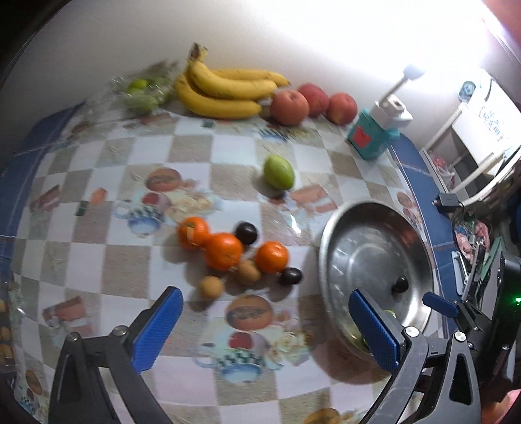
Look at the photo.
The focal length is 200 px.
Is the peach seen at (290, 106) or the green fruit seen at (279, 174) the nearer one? the green fruit
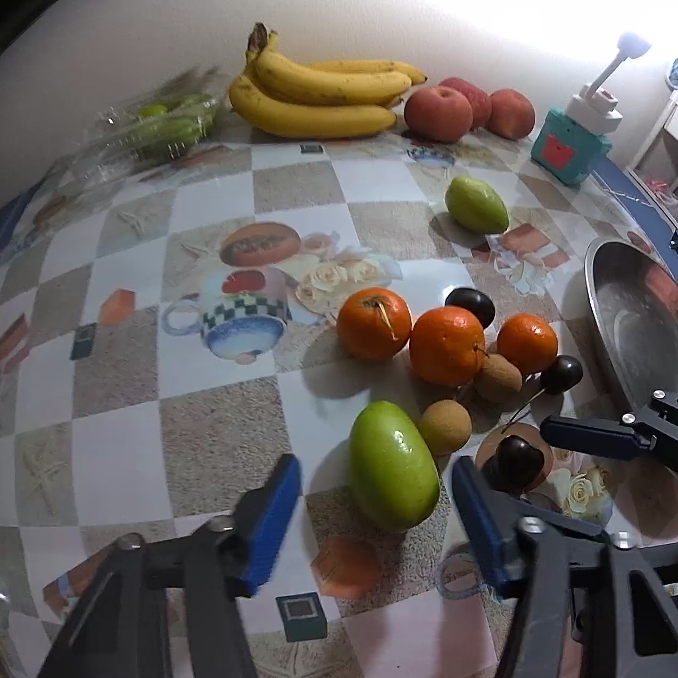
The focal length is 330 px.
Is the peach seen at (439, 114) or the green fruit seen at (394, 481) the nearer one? the green fruit
